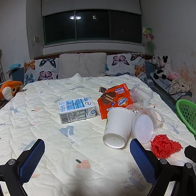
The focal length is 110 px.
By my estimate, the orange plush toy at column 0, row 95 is 43.8cm from the camera.
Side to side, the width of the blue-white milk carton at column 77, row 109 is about 7.1cm.
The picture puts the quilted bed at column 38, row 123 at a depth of 31.9cm.
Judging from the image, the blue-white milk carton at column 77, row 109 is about 10.5cm long.
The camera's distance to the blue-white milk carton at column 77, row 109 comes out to 30.0cm.
